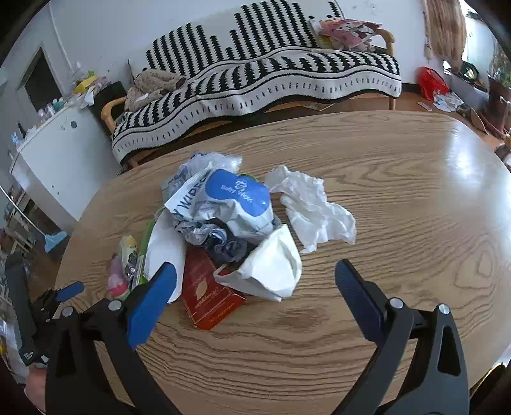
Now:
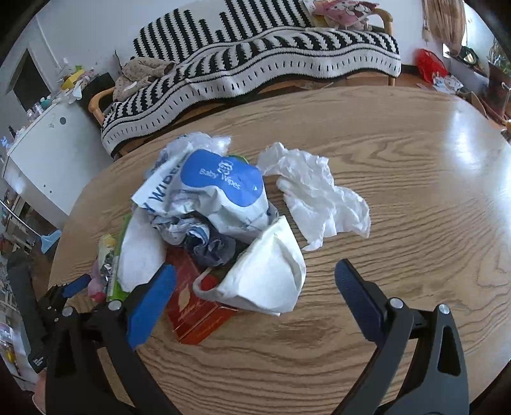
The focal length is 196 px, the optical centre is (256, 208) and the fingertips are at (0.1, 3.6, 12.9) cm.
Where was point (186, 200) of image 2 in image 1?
[209, 209]
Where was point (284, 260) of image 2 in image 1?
[285, 257]
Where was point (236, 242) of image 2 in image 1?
[247, 244]
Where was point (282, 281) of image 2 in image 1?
[283, 270]
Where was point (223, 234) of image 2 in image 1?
[237, 237]
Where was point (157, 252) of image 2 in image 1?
[179, 252]
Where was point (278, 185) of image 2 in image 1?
[281, 201]
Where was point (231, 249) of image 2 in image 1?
[243, 249]
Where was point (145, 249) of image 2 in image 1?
[169, 249]
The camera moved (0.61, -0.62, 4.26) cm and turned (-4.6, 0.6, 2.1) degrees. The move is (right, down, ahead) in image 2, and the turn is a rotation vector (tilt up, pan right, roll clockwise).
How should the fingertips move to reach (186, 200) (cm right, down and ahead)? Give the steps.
Match in image 1: (209, 209)
Lens distortion: too large to triangulate
Estimated depth ≈ 14.2 cm
Right of the camera ≈ -5.4 cm
Down from the camera ≈ -0.6 cm
From the fingertips = (right, down, depth) - fingertips = (-5.4, -0.6, 14.2) - (0.1, 3.6, 12.9) = (-5.5, -4.2, 1.3) cm
Would closing now pinch that exact spot? no
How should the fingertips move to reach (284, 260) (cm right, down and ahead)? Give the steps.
Match in image 1: (285, 257)
Lens distortion: small
With the camera's turn undone = (285, 257) rotated by (4.6, -0.6, -2.1) degrees = (284, 239)
Parallax in y = 239 - 260 = -21 px
Pixels from centre = 239 - 208 = 31 px
Depth = (focal length × move down - pixels from centre × move ahead) / parallax = (196 × (-0.62) - 31 × 4.26) / (-21) = (-121.52 - 132.06) / (-21) = -253.58 / (-21) = 12.1 cm
Right of the camera = (x - centre x) × depth / focal length = (284 - 256) × 12.1 / 196 = 1.7 cm
Down from the camera = (y - centre y) × depth / focal length = (260 - 208) × 12.1 / 196 = 3.2 cm
From the fingertips = (right, down, depth) - fingertips = (1.7, 3.2, 12.1) - (0.1, 3.6, 12.9) = (1.6, -0.4, -0.8) cm
Would closing now pinch that exact spot? yes
